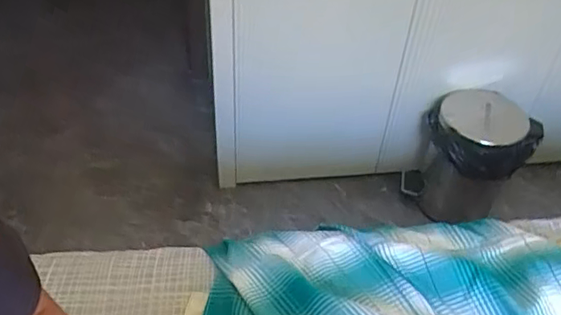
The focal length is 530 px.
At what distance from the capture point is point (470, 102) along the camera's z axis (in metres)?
1.332

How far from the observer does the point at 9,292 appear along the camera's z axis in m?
0.248

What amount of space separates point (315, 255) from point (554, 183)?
1.127 meters

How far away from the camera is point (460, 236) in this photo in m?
0.809

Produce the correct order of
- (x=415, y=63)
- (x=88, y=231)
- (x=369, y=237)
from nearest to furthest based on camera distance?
(x=369, y=237) < (x=415, y=63) < (x=88, y=231)

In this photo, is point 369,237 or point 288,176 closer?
point 369,237

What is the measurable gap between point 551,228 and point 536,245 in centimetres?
9.9

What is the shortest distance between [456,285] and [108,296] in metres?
0.465

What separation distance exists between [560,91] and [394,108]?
46.5 cm

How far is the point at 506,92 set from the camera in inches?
55.05

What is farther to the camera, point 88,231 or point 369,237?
point 88,231

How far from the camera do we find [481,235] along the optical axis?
0.808m

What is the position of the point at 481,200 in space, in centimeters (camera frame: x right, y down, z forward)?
(53.6, 11.5, 140.7)

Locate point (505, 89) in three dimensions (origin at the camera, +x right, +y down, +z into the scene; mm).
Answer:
(592, -179, 1391)

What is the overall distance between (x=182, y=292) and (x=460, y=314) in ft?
1.214

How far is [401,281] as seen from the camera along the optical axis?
71.7 centimetres

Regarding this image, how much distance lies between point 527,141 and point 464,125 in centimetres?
15.1

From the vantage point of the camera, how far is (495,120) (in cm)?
130.5

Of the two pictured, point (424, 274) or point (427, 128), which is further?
point (427, 128)

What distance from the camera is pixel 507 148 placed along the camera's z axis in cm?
127.7

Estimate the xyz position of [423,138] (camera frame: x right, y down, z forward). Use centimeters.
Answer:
(38.9, -5.1, 143.2)

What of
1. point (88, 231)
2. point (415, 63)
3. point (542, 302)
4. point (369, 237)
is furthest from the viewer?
point (88, 231)

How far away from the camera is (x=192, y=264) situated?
2.438ft
